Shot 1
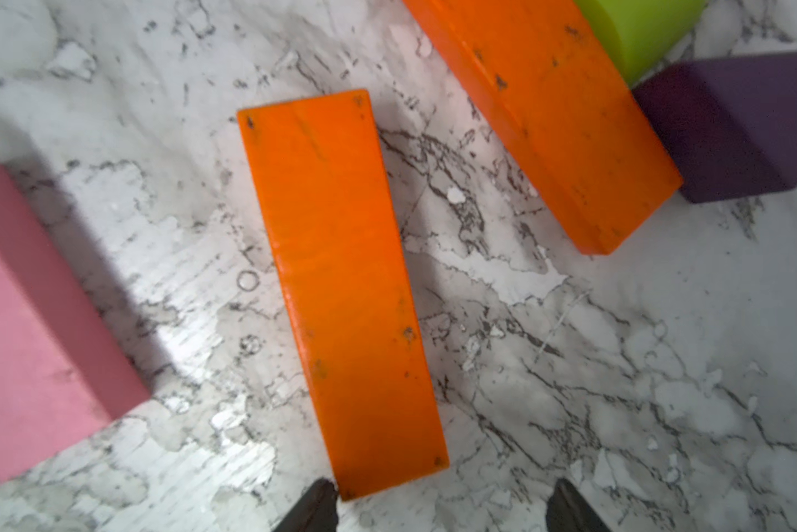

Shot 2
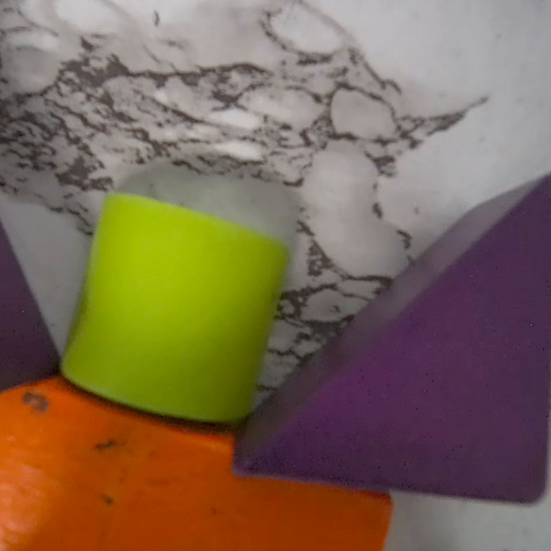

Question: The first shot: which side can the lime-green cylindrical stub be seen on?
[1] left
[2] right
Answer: [2]

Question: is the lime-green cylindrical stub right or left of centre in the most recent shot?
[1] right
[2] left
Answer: [2]

